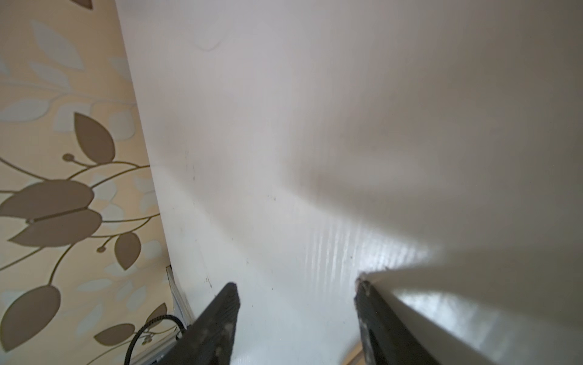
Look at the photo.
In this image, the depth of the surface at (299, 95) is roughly 0.100 m.
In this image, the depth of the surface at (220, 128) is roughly 0.171 m.
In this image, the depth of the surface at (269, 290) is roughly 0.169 m.
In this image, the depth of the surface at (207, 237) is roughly 0.267 m.
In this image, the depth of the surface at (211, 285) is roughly 0.304 m.
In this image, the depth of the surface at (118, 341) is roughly 0.631 m.
